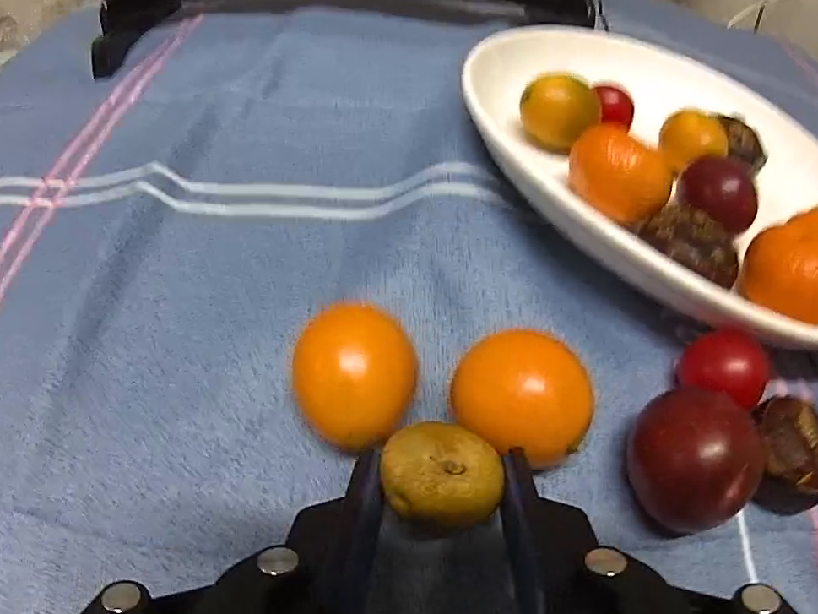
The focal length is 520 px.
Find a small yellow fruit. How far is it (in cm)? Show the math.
Position in the image: (439, 475)
Opposite edges: (432, 524), (450, 424)
Size in pixels = √((450 - 432)² + (524 - 424)²) = 102 px
Physical size ≈ 2.3 cm
Depth = focal length · physical size / size in pixels = 520 · 2.3 / 102 = 11.7 cm
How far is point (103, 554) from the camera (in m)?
0.108
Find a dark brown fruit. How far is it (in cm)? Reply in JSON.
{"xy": [679, 231], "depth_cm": 17.2}
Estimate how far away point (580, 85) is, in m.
0.211
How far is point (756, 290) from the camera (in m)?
0.170
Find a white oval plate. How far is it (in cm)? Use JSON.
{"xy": [800, 175], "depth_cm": 26.4}
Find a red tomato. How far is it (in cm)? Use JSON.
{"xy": [730, 361], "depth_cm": 14.5}
